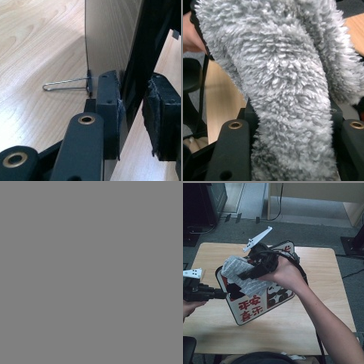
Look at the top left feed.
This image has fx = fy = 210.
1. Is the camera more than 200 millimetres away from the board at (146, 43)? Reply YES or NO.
NO
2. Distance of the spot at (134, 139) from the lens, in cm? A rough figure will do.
32 centimetres
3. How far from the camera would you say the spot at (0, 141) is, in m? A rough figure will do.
0.26 metres
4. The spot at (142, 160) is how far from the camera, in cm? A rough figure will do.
30 centimetres
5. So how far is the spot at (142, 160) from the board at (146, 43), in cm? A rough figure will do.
26 centimetres
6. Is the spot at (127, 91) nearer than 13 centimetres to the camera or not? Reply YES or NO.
YES
